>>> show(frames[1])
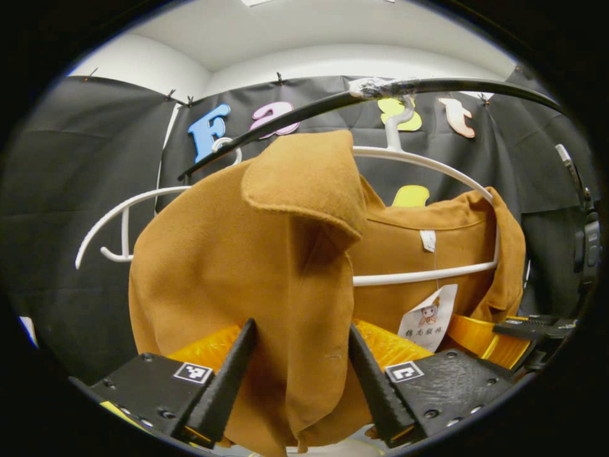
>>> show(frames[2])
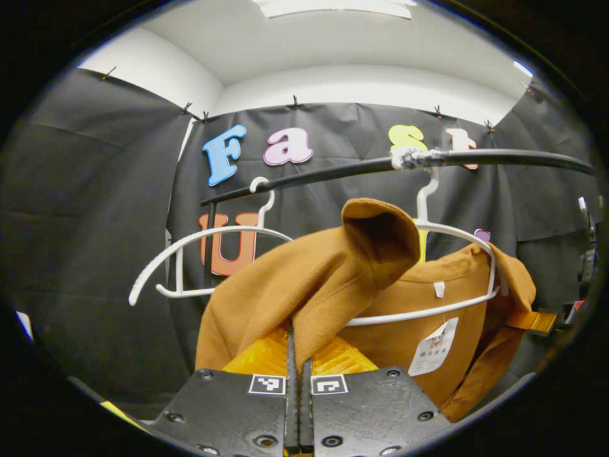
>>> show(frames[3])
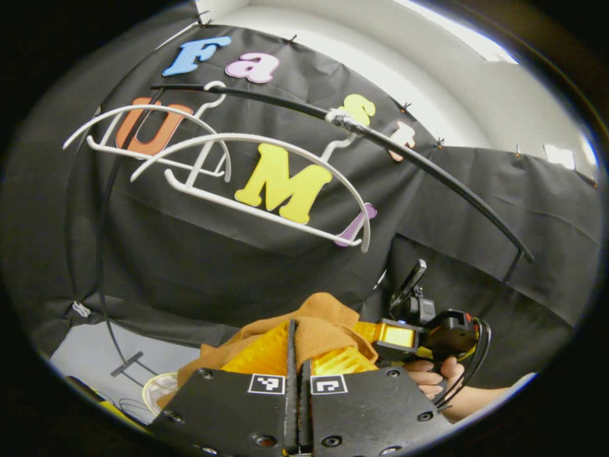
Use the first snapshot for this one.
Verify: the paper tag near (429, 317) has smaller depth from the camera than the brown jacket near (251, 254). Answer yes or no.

No

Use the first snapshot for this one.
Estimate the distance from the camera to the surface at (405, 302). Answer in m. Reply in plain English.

The surface at (405, 302) is at a depth of 0.142m.

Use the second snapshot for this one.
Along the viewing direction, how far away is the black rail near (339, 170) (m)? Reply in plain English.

The depth of the black rail near (339, 170) is 0.212m.

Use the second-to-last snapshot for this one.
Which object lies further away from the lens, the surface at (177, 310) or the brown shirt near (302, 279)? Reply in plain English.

Looking at the surface at (177, 310) and the brown shirt near (302, 279), the one further back is the surface at (177, 310).

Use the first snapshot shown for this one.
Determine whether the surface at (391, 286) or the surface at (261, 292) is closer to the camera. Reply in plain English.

Between the surface at (391, 286) and the surface at (261, 292), the lens is nearest to the surface at (261, 292).

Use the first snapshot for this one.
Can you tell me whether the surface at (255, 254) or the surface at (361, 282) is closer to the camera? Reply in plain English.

Comparing the surface at (255, 254) with the surface at (361, 282), the nearer to the camera is the surface at (255, 254).

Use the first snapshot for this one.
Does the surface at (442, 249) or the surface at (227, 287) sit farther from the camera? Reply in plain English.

Between the surface at (442, 249) and the surface at (227, 287), the greater distance from the camera belongs to the surface at (442, 249).

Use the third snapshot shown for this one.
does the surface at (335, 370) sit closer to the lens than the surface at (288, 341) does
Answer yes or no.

Yes

